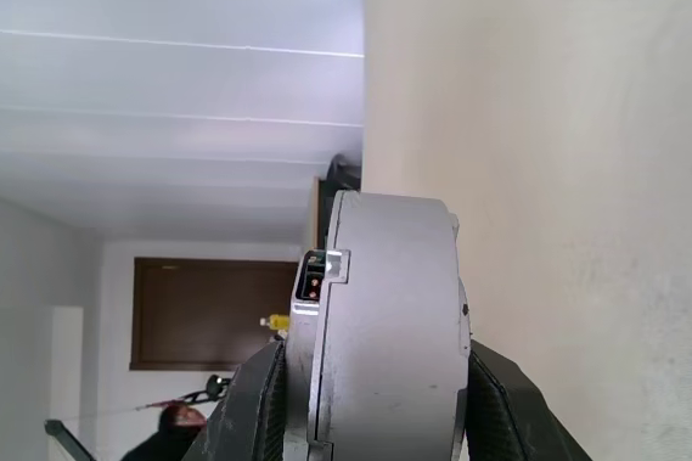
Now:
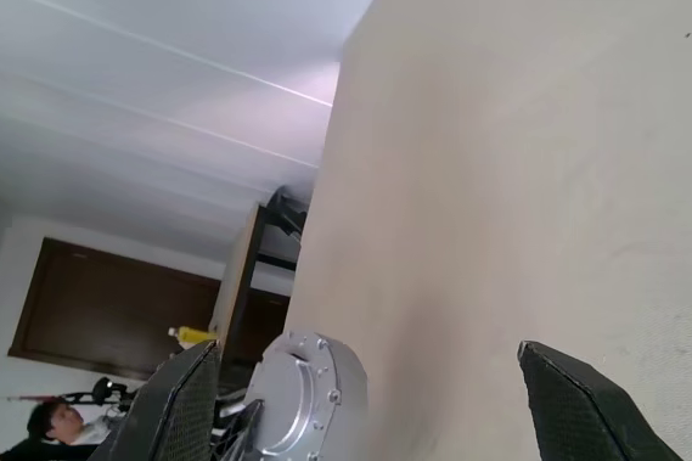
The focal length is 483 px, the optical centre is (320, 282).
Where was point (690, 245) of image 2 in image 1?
out of view
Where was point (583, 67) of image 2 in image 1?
out of view
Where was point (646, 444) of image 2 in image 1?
on the gripper
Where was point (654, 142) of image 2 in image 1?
out of view
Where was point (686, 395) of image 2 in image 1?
out of view
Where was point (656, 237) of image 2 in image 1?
out of view
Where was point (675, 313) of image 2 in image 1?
out of view
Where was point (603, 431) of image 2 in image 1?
on the gripper
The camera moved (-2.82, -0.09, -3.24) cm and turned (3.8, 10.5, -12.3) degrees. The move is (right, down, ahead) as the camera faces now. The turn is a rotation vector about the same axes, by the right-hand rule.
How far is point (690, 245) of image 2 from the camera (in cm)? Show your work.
Match in image 1: out of view, so can't triangulate
Depth by eye ≈ 16.9 cm
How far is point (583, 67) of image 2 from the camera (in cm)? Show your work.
Match in image 1: out of view, so can't triangulate
Depth by eye ≈ 24.4 cm
